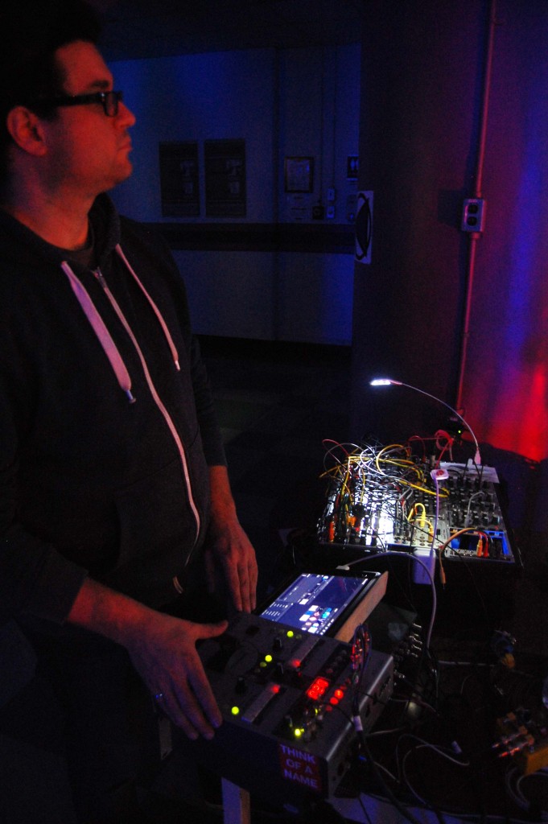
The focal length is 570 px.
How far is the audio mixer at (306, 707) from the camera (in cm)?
85.2
